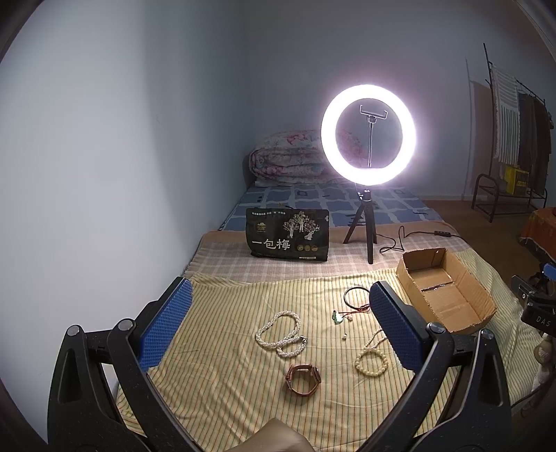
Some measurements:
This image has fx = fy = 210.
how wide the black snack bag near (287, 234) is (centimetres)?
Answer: Approximately 14.6 cm
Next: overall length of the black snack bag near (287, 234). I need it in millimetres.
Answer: Approximately 240 mm
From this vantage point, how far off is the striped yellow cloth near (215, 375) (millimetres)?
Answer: Approximately 297 mm
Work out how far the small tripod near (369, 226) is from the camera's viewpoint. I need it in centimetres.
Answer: Approximately 56.8 cm
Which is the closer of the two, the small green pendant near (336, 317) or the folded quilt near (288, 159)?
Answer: The small green pendant
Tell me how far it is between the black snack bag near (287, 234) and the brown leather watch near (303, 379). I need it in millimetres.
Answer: Approximately 385 mm
